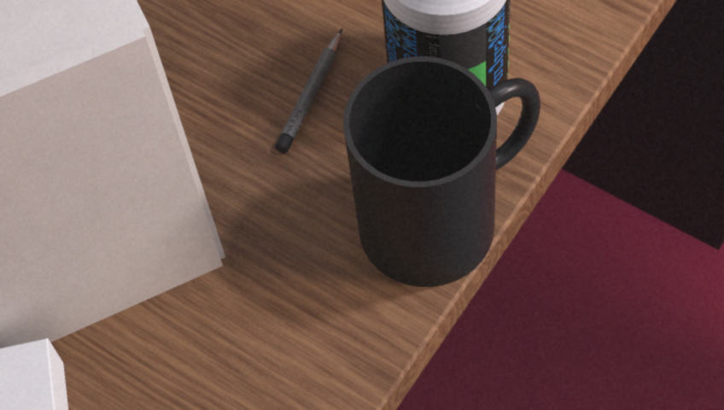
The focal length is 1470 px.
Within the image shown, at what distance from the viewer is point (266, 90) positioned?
87.6 cm

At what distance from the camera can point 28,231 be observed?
0.710 m

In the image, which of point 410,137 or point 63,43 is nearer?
point 63,43

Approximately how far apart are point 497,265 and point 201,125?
92.5cm

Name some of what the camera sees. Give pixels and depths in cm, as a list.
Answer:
- pen (307, 96): 86.3 cm

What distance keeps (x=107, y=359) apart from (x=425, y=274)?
17.9 cm

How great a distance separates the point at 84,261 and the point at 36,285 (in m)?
0.027

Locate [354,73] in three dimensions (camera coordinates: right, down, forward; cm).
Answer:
(-0.4, -7.9, 87.8)

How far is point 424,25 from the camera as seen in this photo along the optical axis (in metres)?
0.759

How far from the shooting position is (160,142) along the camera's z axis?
698mm

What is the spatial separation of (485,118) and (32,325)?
0.264 metres

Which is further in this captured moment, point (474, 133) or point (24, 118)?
point (474, 133)

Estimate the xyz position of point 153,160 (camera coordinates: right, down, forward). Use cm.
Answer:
(-10.0, -2.2, 70.8)

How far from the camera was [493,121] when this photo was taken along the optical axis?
2.377 feet

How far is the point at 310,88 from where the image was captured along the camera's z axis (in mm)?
865

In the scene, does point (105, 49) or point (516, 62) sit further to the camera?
point (516, 62)

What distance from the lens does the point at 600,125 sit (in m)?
1.675

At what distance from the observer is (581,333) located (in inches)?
66.92
